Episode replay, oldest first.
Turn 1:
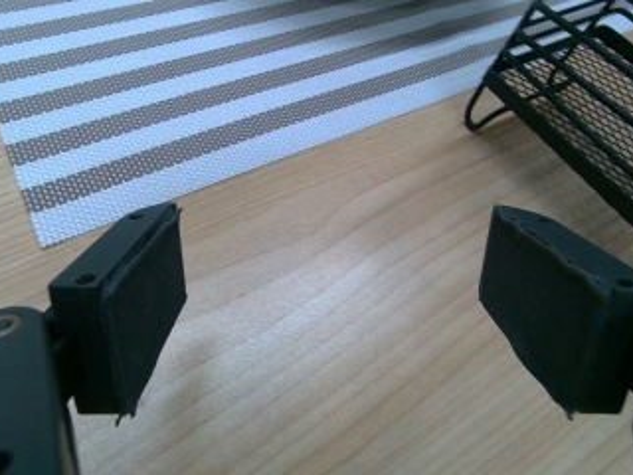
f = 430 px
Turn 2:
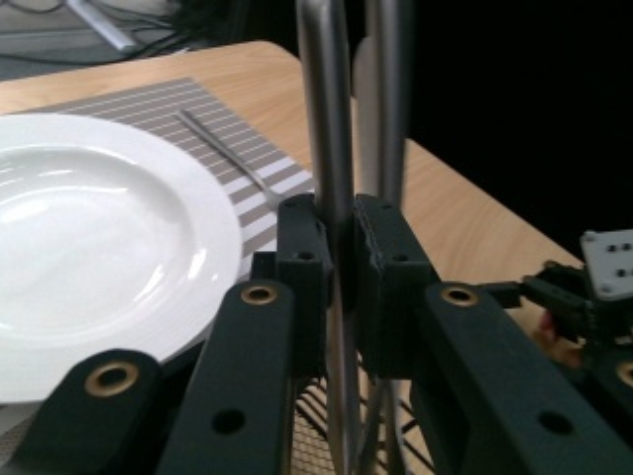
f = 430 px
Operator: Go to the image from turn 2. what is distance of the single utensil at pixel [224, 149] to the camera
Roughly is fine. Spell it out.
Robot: Three hundred eighty-seven millimetres.
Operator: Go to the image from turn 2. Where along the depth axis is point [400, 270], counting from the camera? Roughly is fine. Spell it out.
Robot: Seventy-eight millimetres.
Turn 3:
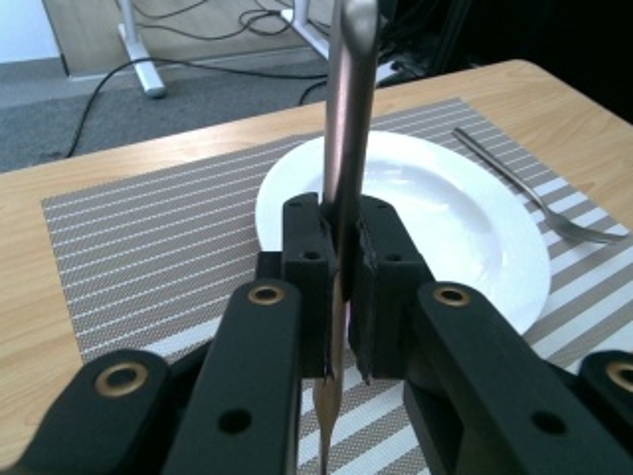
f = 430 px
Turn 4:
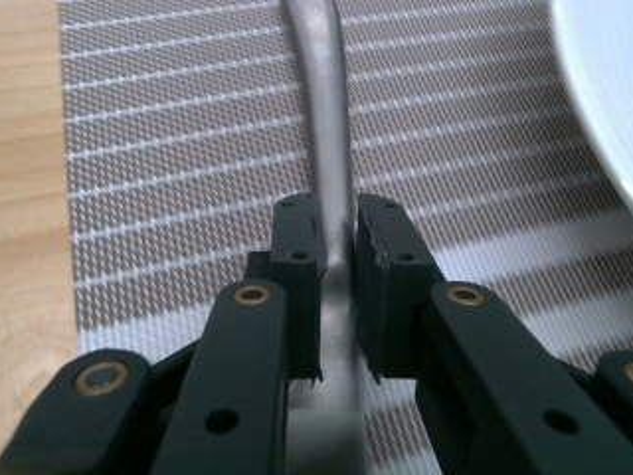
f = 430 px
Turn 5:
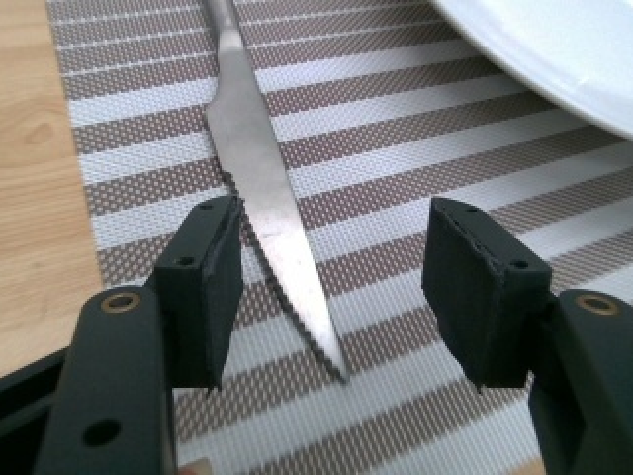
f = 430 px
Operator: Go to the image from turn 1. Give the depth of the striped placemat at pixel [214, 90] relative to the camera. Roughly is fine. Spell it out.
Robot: One hundred eighty-seven millimetres.
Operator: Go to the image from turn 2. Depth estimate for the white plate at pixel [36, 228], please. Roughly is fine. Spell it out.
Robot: Two hundred sixty-nine millimetres.
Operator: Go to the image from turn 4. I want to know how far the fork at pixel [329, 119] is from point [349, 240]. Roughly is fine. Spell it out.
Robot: Thirty-nine millimetres.
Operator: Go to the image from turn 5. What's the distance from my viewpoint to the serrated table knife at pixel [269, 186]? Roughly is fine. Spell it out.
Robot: One hundred thirty-eight millimetres.
